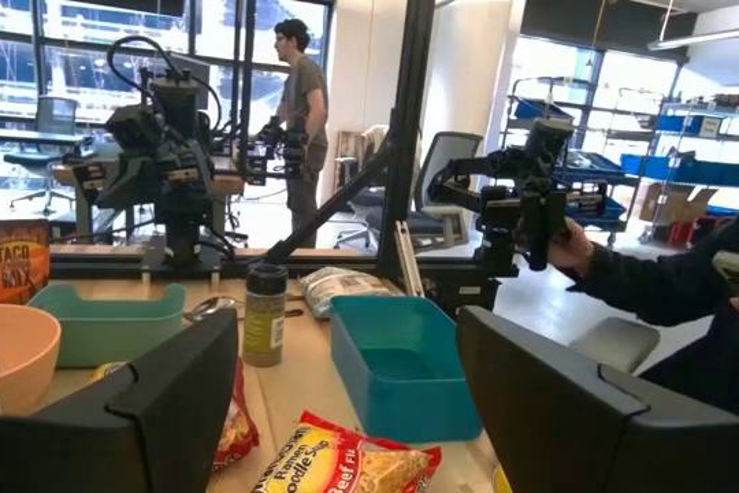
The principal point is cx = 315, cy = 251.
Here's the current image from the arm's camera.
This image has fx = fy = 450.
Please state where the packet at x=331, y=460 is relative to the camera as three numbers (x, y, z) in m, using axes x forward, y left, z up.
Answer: (0.298, -0.011, -0.141)
